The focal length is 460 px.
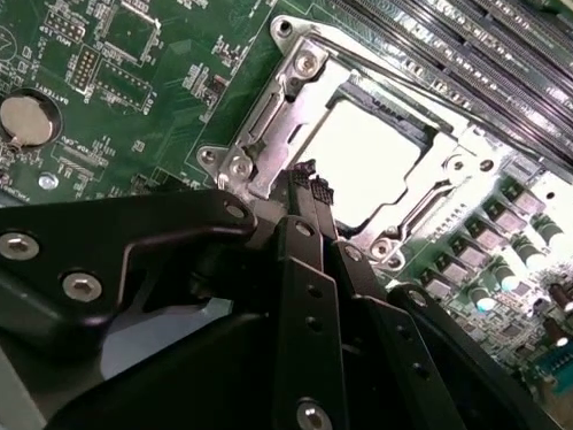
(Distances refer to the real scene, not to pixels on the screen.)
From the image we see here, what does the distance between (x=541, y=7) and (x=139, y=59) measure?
0.136 metres

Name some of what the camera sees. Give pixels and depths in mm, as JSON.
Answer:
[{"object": "silvery cpu cover", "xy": [269, 110], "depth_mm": 164}]

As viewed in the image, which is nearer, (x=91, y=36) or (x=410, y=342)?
(x=410, y=342)

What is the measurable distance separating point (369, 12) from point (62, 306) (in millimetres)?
132

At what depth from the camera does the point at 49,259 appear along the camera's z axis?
0.238 feet

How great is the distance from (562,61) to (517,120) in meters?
0.023

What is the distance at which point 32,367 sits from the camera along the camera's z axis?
0.067 meters

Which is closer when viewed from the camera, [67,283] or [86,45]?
[67,283]

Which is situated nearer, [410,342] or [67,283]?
[67,283]

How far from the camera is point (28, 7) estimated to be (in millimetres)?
153

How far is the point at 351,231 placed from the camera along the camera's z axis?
0.624 ft

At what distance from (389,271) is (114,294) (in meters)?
0.155

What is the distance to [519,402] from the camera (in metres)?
0.093

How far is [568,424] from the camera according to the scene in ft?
0.720

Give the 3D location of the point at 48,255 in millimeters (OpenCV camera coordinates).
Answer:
(-39, 7, 73)

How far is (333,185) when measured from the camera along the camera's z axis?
17.8 cm

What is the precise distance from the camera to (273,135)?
16.9 centimetres

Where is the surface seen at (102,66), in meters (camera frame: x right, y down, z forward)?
(-0.067, -0.054, 0.163)
